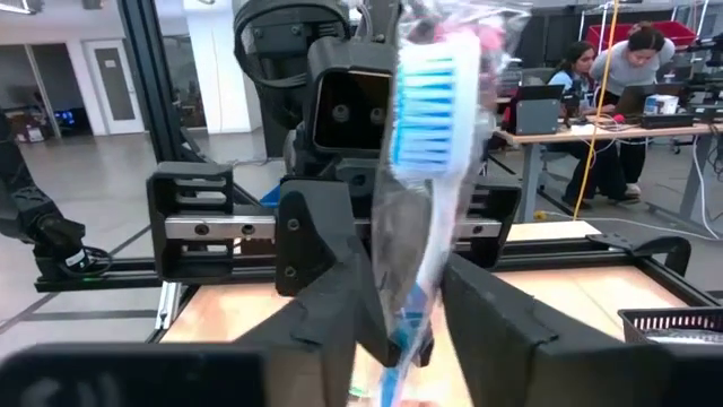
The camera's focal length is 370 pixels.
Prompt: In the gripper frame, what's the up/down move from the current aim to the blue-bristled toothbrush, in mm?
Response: 55 up

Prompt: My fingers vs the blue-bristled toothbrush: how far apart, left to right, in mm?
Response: 6 right

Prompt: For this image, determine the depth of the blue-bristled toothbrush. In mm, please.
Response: 83

